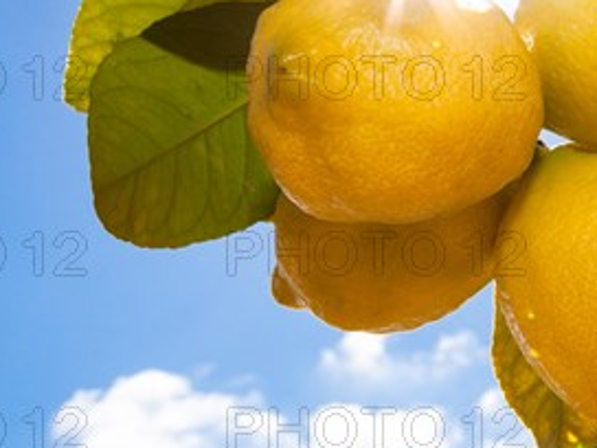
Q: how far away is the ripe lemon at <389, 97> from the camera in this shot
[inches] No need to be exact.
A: about 15 inches
